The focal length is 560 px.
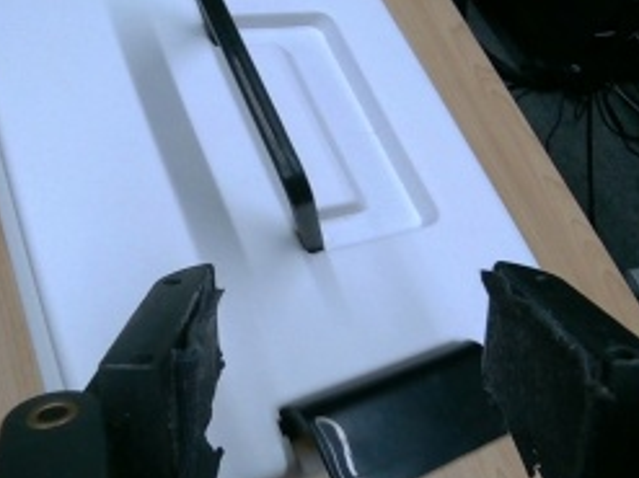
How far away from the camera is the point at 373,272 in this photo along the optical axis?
203 millimetres

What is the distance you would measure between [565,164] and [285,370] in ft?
4.930

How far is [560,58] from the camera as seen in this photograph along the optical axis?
5.222 ft

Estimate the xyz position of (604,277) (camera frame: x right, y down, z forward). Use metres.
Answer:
(0.222, 0.031, 0.443)

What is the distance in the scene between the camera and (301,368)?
0.177 meters

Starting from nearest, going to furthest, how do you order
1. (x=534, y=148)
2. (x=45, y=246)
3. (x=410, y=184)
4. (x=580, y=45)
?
(x=45, y=246) → (x=410, y=184) → (x=534, y=148) → (x=580, y=45)

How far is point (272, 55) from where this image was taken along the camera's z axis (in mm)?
244

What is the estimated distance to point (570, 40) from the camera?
1556mm

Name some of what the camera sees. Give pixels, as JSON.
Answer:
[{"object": "lid", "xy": [120, 122]}]

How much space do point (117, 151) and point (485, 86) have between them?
40.5 centimetres

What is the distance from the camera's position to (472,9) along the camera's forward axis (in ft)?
5.704

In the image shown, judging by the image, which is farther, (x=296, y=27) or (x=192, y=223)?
(x=296, y=27)

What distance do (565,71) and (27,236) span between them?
1684 mm

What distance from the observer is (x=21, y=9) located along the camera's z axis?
20.3cm

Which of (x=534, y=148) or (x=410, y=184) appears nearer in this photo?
(x=410, y=184)

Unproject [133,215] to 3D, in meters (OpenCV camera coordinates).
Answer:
(-0.061, -0.007, 0.181)

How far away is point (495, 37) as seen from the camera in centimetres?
169.7

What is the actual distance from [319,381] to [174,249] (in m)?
0.063
